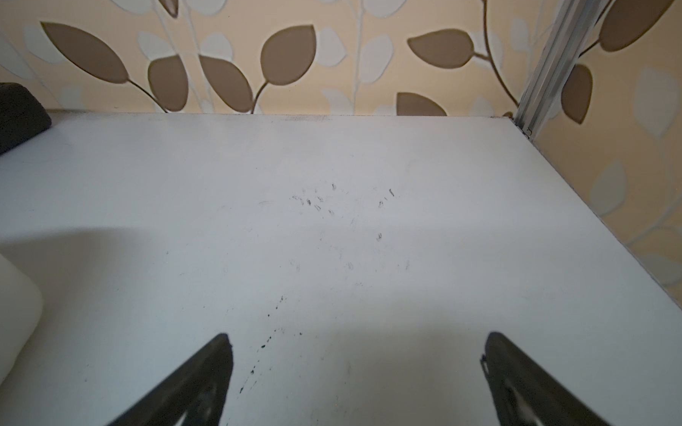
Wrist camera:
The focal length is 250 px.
- camera to the point at (419,284) distance pls
In cm, please. A rough figure will do. Format: JSON
- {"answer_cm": 22}
- Distance of the point at (241,191) relative to the point at (419,284)? In cm, please. A rough figure will do. Format: JSON
- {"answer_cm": 22}
- How much more depth does the point at (585,167) have than the point at (264,299)? In cm, please. A rough figure will do. Format: JSON
- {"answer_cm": 14}
- How much distance separates the camera from the point at (529,69)? In cm, please. A rough figure will do. Format: JSON
- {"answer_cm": 41}
